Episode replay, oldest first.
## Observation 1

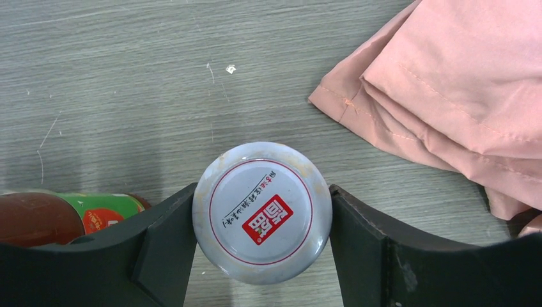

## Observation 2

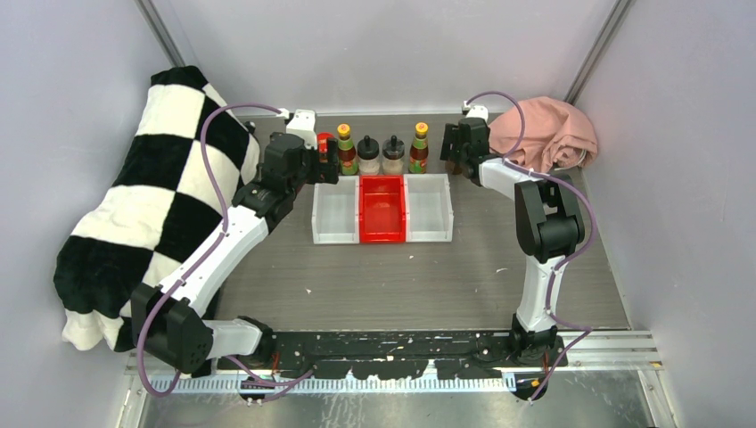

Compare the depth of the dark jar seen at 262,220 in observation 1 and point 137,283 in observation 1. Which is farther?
The dark jar seen at 262,220 in observation 1
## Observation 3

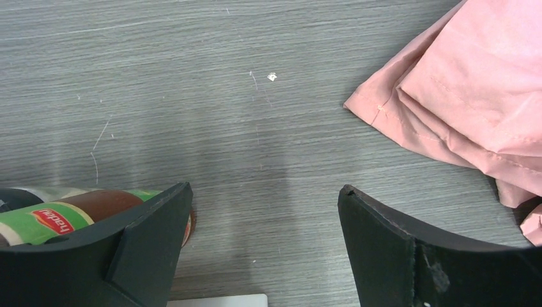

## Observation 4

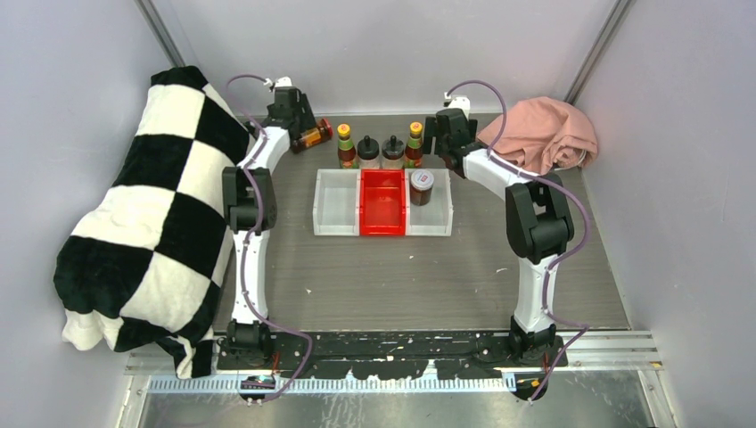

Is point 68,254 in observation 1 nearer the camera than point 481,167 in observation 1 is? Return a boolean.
True
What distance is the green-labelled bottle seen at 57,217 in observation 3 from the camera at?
Around 4.0 in
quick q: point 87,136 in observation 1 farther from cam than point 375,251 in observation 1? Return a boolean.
True
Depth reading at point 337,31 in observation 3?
Around 10.2 in
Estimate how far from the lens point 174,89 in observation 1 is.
Around 9.1 in
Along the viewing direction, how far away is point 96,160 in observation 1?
Around 8.9 in
